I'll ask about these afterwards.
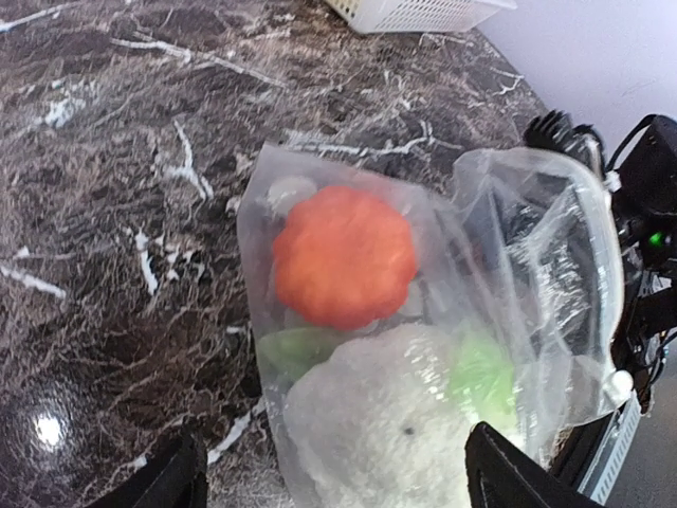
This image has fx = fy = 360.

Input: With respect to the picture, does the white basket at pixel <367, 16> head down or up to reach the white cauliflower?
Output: down
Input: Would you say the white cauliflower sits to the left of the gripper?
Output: no
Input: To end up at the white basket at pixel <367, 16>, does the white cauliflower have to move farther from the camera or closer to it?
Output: farther
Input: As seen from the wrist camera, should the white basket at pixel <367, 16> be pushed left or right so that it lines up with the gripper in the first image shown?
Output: left
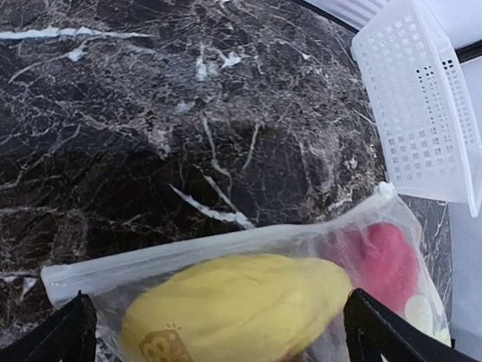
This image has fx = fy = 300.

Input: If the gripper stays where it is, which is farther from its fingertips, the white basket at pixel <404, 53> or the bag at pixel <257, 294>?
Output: white basket
